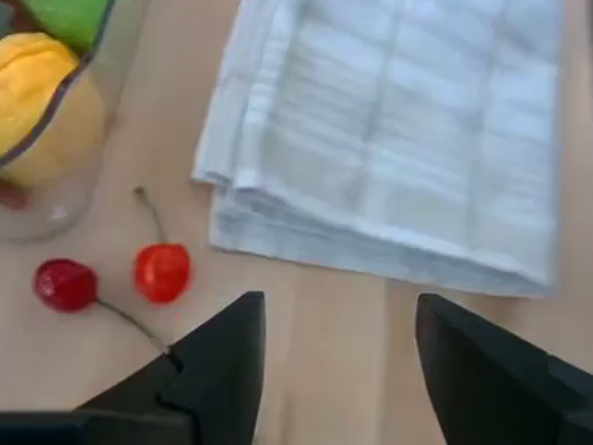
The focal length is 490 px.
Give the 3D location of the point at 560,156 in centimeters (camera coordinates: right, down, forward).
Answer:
(16.2, -4.1, 29.5)

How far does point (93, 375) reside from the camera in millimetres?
200

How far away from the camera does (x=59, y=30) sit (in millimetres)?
207

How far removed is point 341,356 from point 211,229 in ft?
0.282

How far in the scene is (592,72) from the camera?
32.0 centimetres

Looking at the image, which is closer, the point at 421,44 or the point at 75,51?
the point at 75,51

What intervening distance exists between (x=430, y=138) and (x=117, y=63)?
0.161 meters

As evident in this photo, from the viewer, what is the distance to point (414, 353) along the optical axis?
240 millimetres

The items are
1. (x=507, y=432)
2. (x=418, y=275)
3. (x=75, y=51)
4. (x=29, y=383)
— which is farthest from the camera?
(x=418, y=275)

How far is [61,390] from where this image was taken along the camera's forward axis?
19.6cm

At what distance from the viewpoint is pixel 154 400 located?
2.36 inches

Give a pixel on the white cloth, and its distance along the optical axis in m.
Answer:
[398, 120], 0.247 m

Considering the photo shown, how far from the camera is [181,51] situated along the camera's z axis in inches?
9.75

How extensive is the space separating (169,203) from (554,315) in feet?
0.710

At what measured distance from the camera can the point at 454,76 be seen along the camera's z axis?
0.860ft

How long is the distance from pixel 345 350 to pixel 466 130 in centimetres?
13.2

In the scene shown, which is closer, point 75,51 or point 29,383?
point 29,383

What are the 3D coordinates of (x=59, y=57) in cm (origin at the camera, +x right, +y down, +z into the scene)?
(-9.4, -6.5, 19.1)
